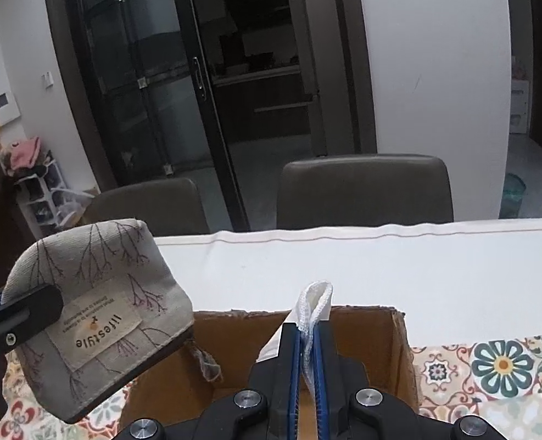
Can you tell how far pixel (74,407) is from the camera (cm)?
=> It's roughly 12.7 cm from the lens.
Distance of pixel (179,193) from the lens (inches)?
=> 31.5 in or so.
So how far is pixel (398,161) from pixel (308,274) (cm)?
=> About 30.6 cm.
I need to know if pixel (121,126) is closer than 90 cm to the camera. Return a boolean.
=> false
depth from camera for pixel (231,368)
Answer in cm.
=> That's 36.7 cm.
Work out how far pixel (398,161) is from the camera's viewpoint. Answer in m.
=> I'd say 0.665 m.
